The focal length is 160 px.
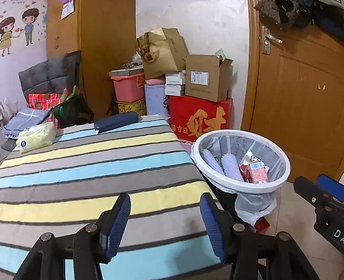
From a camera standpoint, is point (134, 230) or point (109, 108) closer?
point (134, 230)

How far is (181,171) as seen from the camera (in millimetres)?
296

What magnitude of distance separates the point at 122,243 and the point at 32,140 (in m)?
0.426

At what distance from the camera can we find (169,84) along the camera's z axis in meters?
0.996

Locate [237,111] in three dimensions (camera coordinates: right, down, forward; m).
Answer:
(0.436, -0.194, 1.009)

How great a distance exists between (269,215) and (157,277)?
840 millimetres

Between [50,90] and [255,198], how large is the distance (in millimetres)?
1085

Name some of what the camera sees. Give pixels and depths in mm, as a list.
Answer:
- striped tabletop (76, 169): 296 mm

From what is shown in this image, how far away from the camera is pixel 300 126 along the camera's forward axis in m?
0.767

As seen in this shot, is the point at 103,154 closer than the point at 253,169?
No

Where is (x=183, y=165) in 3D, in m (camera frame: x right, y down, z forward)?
(0.022, 0.050, 0.311)

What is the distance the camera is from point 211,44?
0.910 meters

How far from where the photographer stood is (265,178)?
28.5 centimetres

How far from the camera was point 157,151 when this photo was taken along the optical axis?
35.9 centimetres

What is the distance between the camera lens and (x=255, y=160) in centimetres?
37.8

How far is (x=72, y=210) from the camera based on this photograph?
20.3cm

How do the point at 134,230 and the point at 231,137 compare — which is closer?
the point at 134,230

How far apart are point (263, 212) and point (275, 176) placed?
0.105m
